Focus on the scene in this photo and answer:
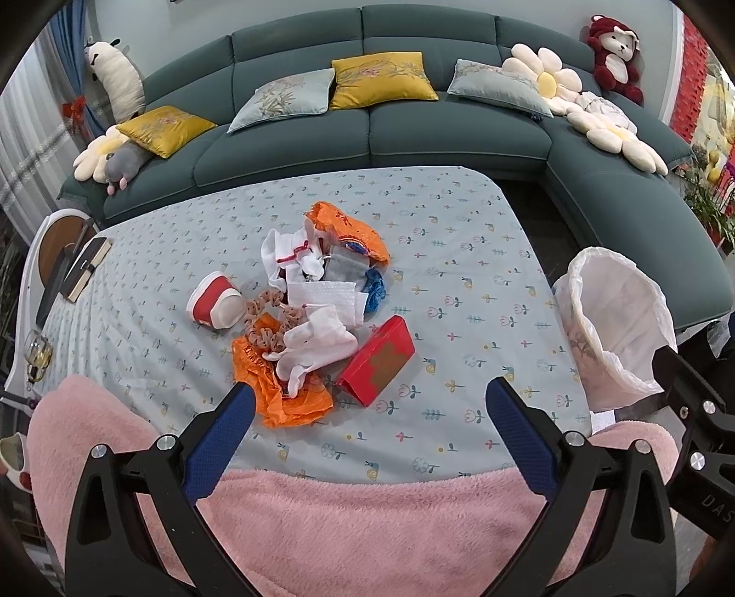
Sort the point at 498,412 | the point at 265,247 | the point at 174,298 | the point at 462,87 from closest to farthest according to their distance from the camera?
the point at 498,412
the point at 265,247
the point at 174,298
the point at 462,87

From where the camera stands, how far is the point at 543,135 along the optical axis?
0.803 metres

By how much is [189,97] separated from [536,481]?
6.210ft

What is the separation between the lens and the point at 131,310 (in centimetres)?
40.9

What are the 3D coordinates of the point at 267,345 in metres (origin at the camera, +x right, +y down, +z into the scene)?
(-0.119, 0.054, 0.314)

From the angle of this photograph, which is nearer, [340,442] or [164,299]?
[340,442]

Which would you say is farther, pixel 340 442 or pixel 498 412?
pixel 340 442

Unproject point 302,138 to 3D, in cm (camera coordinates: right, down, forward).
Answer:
(-23.5, -56.5, 86.5)

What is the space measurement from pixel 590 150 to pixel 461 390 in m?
1.037

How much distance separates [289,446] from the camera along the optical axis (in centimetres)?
27.4

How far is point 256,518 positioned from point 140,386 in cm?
27.7

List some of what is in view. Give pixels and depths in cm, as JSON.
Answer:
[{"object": "glossy red box", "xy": [378, 361], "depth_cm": 29.0}]

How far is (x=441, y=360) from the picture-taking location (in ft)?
1.051

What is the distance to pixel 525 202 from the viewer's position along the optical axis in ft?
3.754

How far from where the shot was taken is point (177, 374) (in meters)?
0.331

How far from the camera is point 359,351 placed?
0.987ft

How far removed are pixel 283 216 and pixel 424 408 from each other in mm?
415

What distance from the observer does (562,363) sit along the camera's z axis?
0.965 ft
